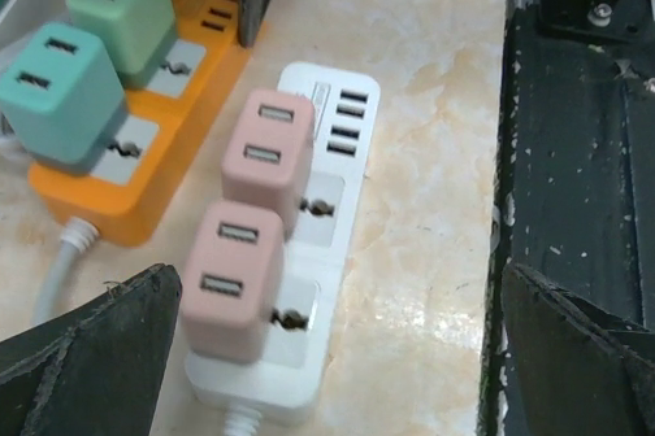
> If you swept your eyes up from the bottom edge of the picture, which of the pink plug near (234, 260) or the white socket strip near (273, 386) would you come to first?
the white socket strip
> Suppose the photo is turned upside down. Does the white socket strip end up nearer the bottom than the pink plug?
no
